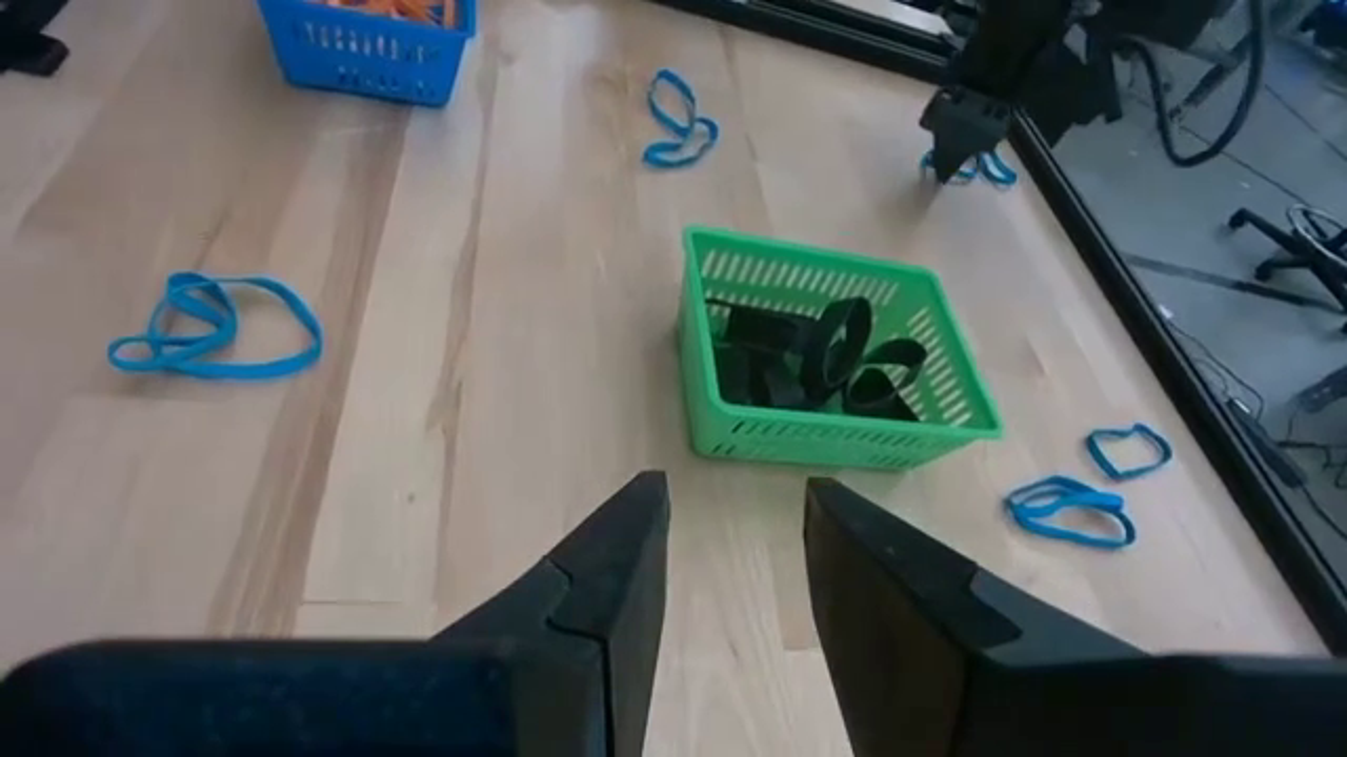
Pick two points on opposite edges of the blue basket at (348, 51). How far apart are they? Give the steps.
Real size ≈ 9.9 cm
Edges: (276, 53), (461, 53)
Apparent size = 461 − 276 = 185 px
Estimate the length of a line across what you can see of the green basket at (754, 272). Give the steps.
Real size ≈ 11.5 cm
Edges: (832, 466), (848, 256)
Apparent size = √((848 − 832)² + (466 − 256)²) = 211 px
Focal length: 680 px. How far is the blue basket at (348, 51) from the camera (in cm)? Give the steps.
Distance from the camera = focal length × real size / apparent size = 680 × 9.9 / 185 = 36.4 cm
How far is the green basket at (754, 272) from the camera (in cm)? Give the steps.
Distance from the camera = focal length × real size / apparent size = 680 × 11.5 / 211 = 37.1 cm
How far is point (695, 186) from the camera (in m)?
0.461
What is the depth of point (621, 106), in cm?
49.0
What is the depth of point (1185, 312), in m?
2.391
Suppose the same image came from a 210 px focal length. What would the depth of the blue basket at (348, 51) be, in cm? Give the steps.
Distance from the camera = focal length × real size / apparent size = 210 × 9.9 / 185 = 11.2 cm
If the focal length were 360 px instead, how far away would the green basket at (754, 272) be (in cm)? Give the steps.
Distance from the camera = focal length × real size / apparent size = 360 × 11.5 / 211 = 19.6 cm
